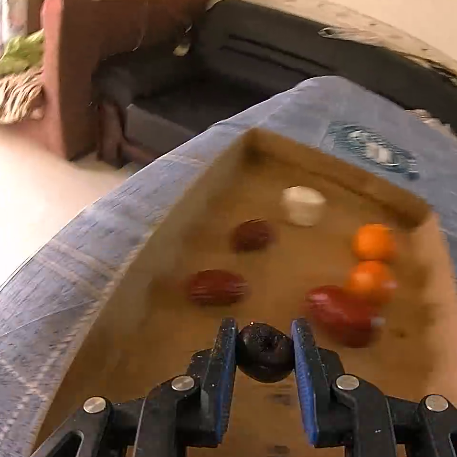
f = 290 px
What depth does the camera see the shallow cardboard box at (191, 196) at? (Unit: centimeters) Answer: 18.6 centimeters
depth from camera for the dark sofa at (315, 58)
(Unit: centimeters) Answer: 114.5 centimeters
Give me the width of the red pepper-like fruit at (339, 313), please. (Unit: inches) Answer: 1.1 inches
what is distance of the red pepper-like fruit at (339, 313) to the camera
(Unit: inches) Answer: 6.6 inches
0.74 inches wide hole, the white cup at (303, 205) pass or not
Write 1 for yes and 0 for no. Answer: 0
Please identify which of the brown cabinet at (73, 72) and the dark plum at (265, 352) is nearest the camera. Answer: The dark plum
